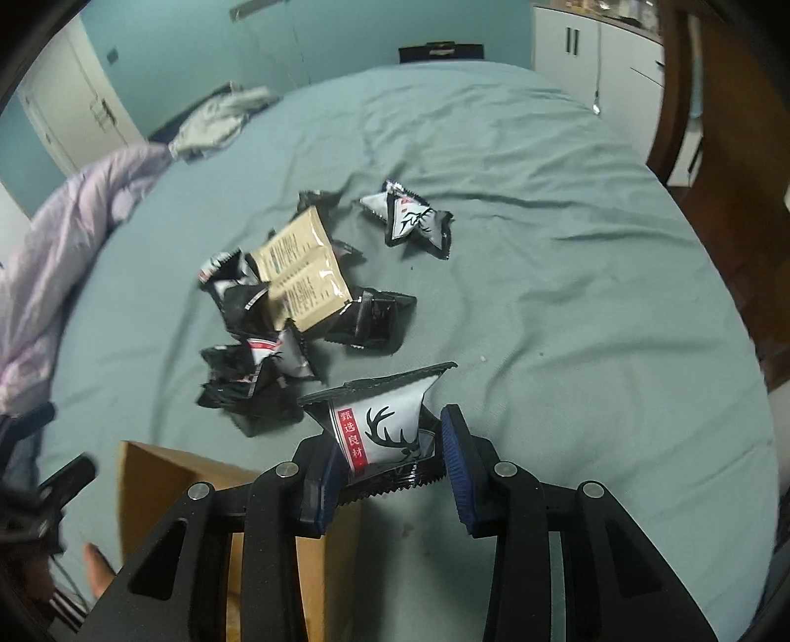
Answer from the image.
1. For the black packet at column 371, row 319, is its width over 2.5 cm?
yes
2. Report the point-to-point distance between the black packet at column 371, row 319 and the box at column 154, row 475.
22.2 cm
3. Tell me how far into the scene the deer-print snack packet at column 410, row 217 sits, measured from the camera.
24.9 cm
